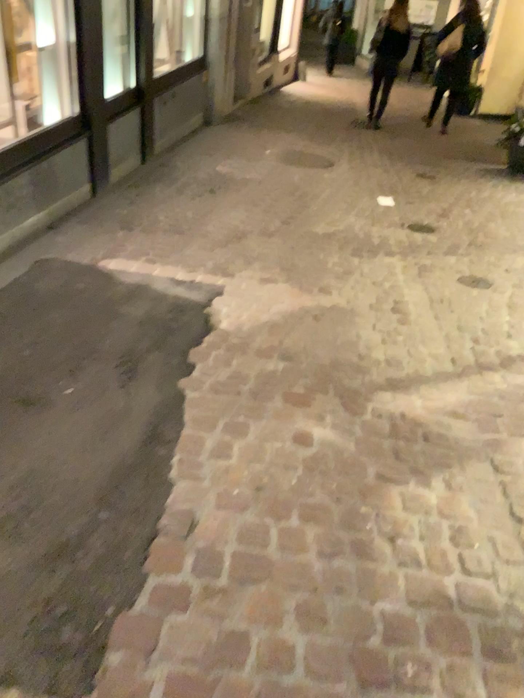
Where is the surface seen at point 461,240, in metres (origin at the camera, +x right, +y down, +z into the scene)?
(1.45, -0.73, 4.22)

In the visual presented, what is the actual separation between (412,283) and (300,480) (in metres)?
1.93

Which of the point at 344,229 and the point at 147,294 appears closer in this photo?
the point at 147,294

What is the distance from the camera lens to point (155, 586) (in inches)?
54.6

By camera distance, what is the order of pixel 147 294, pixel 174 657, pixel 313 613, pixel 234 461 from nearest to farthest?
1. pixel 174 657
2. pixel 313 613
3. pixel 234 461
4. pixel 147 294

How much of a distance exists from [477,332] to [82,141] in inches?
102

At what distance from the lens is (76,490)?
163cm

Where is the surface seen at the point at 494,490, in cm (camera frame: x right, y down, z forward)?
(74, 47, 185)

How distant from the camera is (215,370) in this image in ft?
7.46

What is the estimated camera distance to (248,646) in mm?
1278

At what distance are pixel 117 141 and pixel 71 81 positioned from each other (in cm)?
52

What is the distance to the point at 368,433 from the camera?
6.68ft

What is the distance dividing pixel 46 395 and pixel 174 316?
0.78 meters

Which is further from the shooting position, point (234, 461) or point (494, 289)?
point (494, 289)

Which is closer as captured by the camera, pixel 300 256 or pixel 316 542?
pixel 316 542

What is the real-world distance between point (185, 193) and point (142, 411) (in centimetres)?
278

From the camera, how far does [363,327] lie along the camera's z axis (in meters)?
2.79

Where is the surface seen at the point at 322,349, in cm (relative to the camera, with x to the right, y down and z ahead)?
(27, 3, 254)

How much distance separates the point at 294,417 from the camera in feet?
6.78

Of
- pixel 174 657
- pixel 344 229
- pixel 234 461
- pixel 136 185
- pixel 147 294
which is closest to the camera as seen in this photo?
pixel 174 657

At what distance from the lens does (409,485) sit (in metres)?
1.83

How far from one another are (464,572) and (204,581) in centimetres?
68

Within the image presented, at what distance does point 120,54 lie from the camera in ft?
14.4
